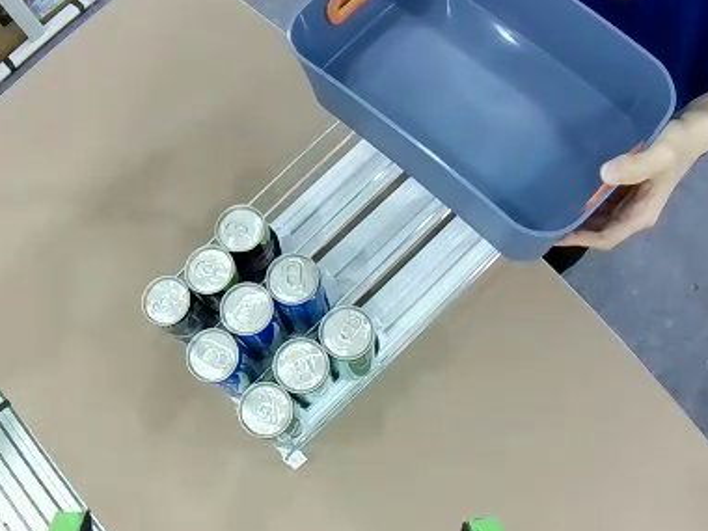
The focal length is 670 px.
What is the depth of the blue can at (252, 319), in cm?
63.1
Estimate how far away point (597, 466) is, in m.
0.684
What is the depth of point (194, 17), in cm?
87.9
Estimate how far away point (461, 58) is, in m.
0.554
